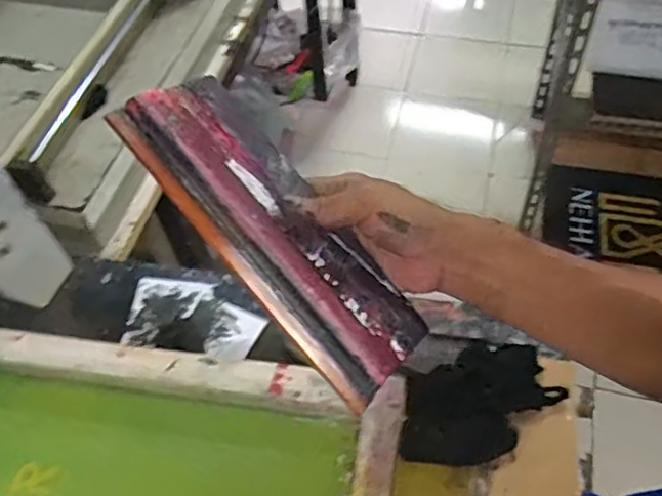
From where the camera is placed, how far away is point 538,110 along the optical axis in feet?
6.178

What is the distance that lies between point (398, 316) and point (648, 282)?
167 mm

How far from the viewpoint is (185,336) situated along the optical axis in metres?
0.630

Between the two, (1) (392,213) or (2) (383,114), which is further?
(2) (383,114)

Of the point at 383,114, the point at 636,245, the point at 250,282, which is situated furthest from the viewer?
the point at 383,114

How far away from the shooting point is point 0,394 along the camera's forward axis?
1.928 feet

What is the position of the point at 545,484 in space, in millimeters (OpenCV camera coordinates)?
(191, 210, 550)

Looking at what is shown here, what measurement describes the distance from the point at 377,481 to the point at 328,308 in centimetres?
16.6

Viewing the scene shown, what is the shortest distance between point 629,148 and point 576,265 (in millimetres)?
1446

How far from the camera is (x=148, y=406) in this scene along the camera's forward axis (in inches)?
22.32

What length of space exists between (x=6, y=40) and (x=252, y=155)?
78.6 cm

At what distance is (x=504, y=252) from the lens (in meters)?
0.406

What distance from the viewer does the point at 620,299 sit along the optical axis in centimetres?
40.3

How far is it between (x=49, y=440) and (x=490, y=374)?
0.411 m

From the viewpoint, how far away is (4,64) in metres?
0.913

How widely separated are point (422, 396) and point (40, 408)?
1.178 feet

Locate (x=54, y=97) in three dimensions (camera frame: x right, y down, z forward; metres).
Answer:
(-0.359, -0.195, 0.803)

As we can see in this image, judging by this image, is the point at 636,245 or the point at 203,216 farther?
the point at 636,245

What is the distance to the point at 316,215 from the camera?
1.324 feet

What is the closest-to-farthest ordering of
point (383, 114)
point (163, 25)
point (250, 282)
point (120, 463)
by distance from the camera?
1. point (250, 282)
2. point (120, 463)
3. point (163, 25)
4. point (383, 114)

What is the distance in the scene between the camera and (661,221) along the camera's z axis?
5.247 ft

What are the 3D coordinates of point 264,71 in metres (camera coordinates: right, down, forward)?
(-0.171, -0.457, 1.599)

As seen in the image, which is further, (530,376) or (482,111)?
(482,111)
